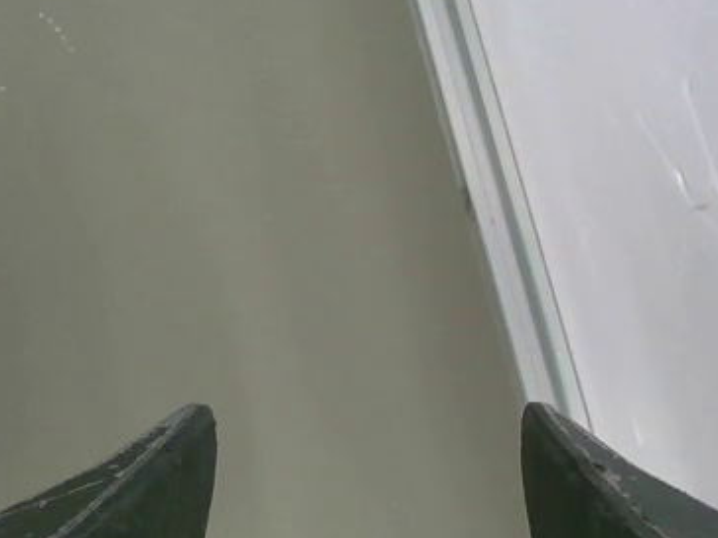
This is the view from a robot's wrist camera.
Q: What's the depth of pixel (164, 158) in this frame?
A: That's 43.6cm.
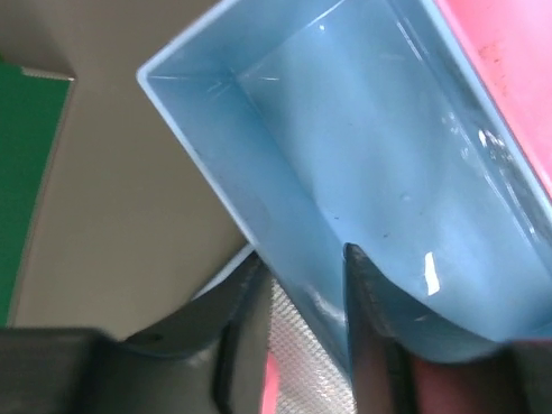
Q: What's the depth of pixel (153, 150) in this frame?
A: That's 20.8cm.
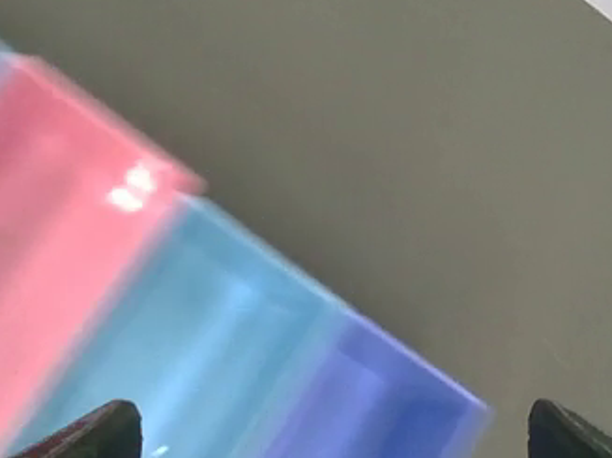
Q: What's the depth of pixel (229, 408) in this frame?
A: That's 33.0cm.
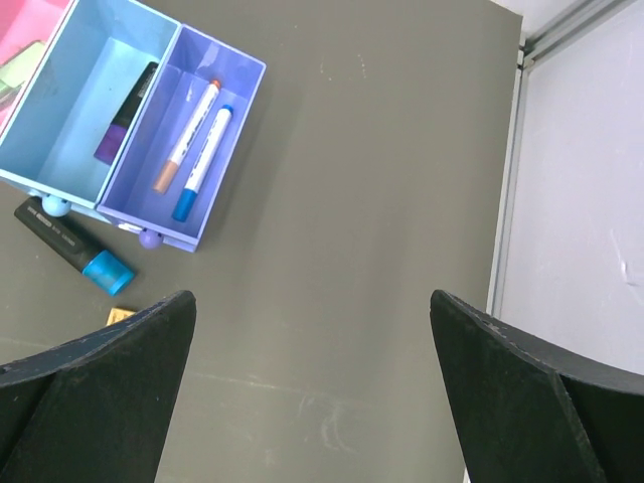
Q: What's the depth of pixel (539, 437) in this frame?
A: That's 7.7cm.
